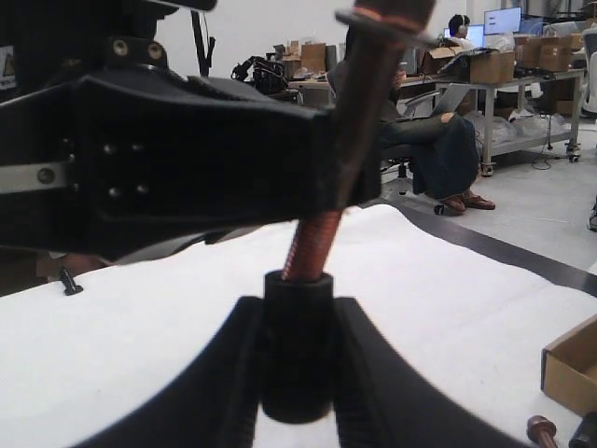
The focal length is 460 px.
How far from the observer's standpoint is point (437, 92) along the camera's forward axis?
11.252 ft

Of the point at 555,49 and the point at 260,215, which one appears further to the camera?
the point at 555,49

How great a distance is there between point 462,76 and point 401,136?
115.3cm

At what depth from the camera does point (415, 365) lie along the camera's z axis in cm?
42.3

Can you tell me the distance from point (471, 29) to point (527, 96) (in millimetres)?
2013

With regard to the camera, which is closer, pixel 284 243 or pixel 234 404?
pixel 234 404

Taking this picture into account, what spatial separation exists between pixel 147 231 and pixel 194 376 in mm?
58

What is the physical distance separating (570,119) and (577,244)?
197.2 cm

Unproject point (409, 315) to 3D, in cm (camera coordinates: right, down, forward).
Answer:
(12.1, 12.3, 50.1)

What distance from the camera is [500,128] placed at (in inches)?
140.32

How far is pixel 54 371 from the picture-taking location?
46.3cm

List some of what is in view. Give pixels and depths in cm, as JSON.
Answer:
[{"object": "black sleeve", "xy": [298, 347], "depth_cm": 10.5}, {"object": "small dark bolt", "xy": [66, 279], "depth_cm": 64.8}]

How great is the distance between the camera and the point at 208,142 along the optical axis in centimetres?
11.6

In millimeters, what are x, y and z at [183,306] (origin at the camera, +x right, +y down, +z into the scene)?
(-142, 127, 564)

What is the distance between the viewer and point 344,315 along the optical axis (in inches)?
4.07

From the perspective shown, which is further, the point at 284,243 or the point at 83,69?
the point at 284,243

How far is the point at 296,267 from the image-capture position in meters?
0.109

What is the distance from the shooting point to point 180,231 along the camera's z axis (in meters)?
0.123
